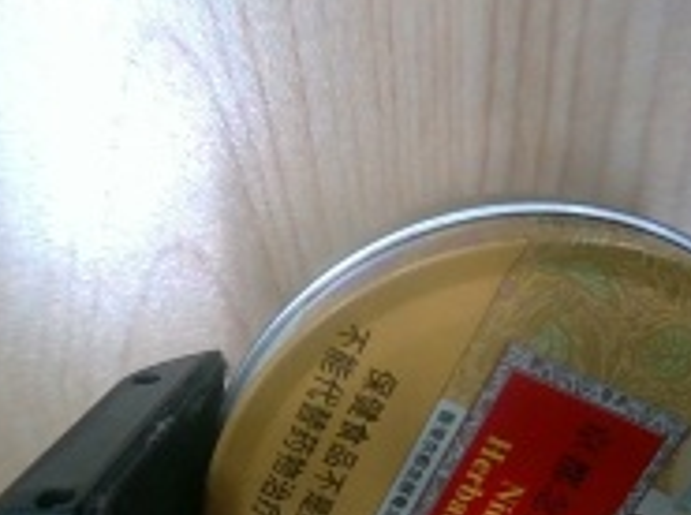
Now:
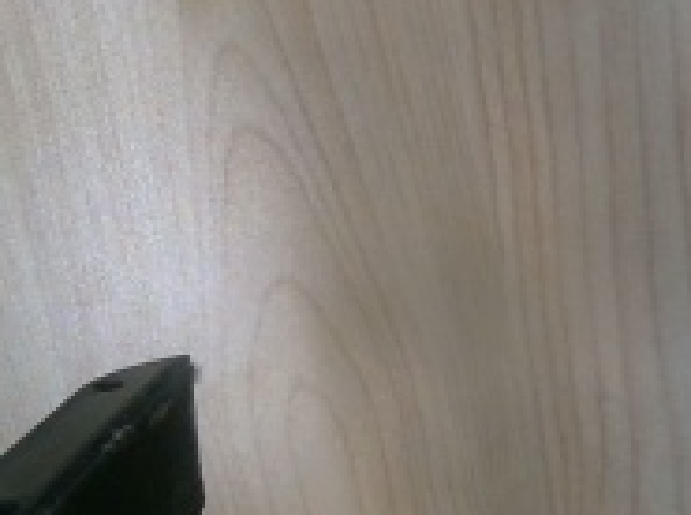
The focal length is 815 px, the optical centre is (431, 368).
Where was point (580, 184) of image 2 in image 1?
[593, 196]
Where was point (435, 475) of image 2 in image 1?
hidden
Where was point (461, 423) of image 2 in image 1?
hidden
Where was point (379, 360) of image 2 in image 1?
hidden
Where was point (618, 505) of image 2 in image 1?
out of view
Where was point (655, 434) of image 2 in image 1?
hidden
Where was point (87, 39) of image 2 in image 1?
out of view
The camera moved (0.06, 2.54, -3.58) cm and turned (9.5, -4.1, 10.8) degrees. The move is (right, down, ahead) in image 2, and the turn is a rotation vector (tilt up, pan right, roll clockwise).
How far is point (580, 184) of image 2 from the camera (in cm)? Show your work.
Same point in image 1: (593, 196)
Lens distortion: small
Without the rotation = (593, 196) rotated by (-9.5, 4.1, -10.8) degrees = (627, 299)
Shift in y = 299 - 184 = 115 px
Pixels from centre = 299 - 368 = -69 px
Depth = (focal length · move down - pixels from centre · move ahead) / shift = (815 · 2.54 - (-69) · (-3.58)) / 115 = (2070.1 - 247.02) / 115 = 1823.08 / 115 = 15.9 cm
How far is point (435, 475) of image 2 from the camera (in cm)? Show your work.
Same point in image 1: hidden, so can't triangulate
Depth ≈ 16.8 cm
